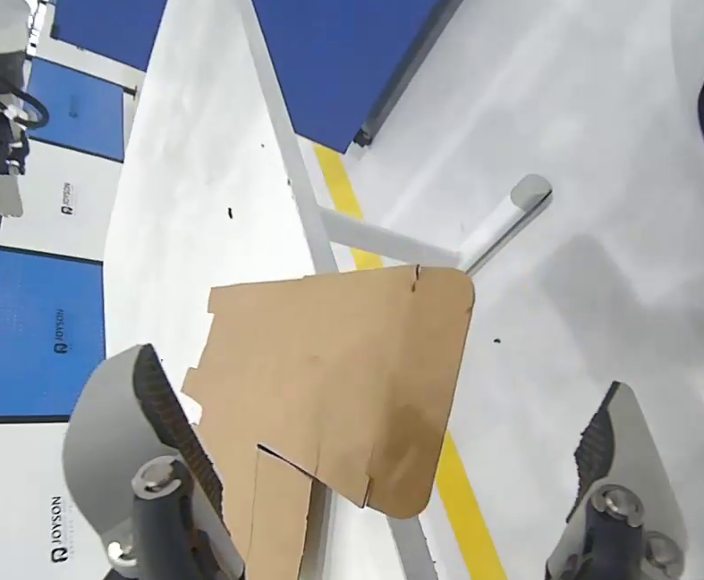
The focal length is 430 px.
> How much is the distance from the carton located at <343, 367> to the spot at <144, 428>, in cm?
8.1 cm
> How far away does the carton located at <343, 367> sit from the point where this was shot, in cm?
15.8 cm
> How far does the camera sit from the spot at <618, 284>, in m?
0.723 m
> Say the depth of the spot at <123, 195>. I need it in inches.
28.0 in
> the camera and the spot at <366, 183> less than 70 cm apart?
no
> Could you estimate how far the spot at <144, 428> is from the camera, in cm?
8.7 cm
